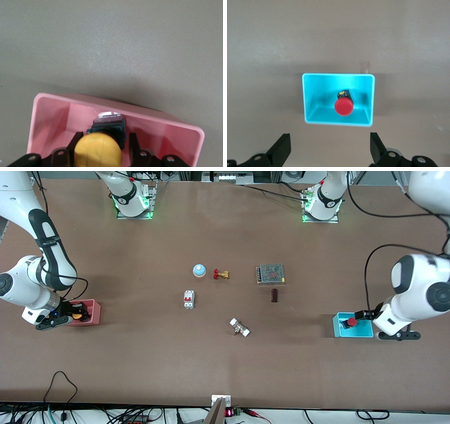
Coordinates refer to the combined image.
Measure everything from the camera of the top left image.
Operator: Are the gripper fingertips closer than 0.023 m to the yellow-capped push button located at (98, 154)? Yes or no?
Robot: no
